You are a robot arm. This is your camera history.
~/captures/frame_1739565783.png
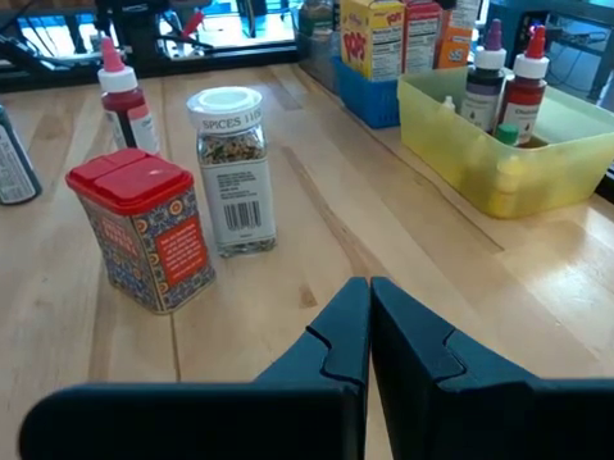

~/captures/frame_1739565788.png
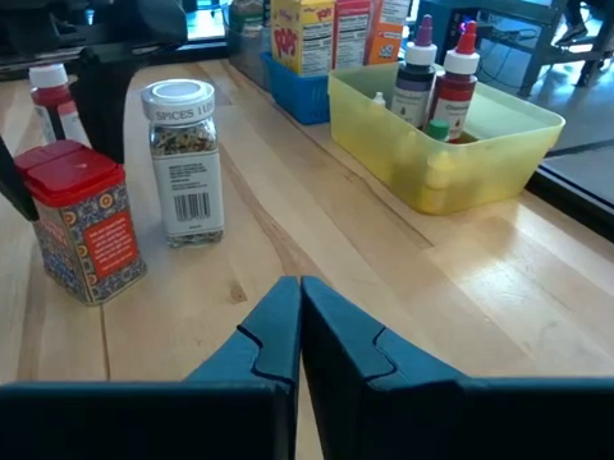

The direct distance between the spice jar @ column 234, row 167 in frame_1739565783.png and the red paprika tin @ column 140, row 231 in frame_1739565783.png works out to 3 in.
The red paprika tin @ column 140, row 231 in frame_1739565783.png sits 9 in from the camera.
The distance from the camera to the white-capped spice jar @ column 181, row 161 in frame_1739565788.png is 10 in.
